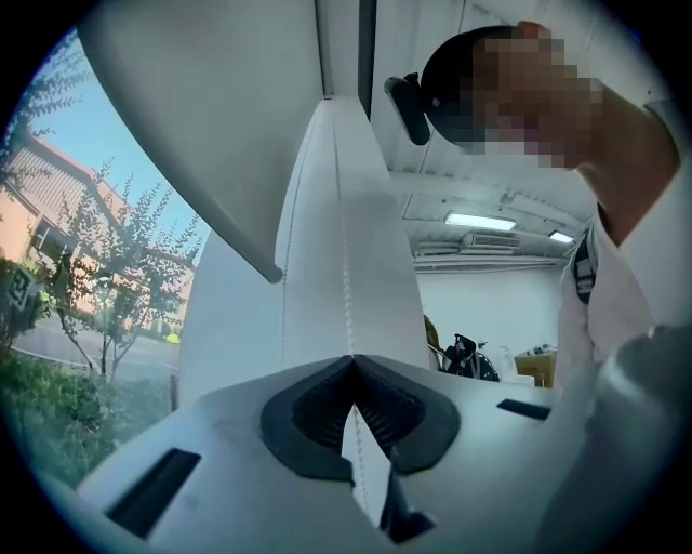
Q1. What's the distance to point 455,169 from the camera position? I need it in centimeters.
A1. That's 130.5 cm.

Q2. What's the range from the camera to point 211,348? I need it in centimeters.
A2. Estimated at 18.6 cm.

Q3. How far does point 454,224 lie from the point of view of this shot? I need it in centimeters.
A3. About 166.0 cm.

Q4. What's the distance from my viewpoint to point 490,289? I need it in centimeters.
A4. About 249.1 cm.

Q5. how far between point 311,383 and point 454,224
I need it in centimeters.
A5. 213.9 cm

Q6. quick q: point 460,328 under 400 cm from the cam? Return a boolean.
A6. True

